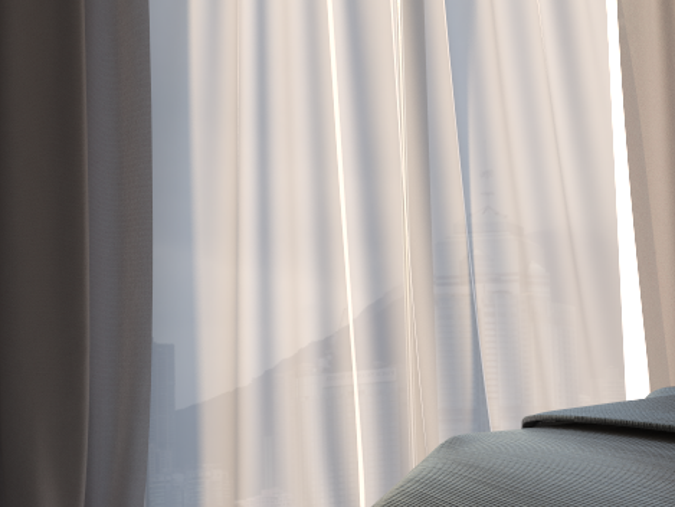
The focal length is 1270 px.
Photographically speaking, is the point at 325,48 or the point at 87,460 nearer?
the point at 87,460

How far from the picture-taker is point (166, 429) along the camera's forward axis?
3.33 meters

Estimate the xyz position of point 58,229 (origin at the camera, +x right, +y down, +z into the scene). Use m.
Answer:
(-0.64, -0.06, 3.13)

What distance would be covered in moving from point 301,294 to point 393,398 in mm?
378

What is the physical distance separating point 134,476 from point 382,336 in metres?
0.75

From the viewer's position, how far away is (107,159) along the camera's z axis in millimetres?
3233

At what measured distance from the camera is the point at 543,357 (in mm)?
3722

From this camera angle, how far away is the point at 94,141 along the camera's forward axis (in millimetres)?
3265

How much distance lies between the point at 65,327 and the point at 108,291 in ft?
0.49

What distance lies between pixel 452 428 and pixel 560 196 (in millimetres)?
754

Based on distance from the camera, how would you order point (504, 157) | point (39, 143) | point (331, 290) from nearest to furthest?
point (39, 143), point (331, 290), point (504, 157)

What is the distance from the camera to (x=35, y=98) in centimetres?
316

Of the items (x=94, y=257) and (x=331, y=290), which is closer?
(x=94, y=257)

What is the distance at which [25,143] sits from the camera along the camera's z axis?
3.12 m

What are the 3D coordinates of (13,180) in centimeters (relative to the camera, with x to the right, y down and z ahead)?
(-73, -17, 310)

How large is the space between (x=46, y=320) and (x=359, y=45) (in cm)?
113

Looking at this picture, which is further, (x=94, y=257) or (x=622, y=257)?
(x=622, y=257)

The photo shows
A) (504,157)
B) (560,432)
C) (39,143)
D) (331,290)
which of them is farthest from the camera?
(504,157)

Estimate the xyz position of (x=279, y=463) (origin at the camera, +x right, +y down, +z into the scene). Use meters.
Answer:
(-0.14, 0.54, 3.42)

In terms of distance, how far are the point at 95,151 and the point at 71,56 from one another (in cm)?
24

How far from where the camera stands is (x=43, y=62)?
3190 mm

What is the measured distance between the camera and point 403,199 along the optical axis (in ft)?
11.6

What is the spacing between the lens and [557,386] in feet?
12.3
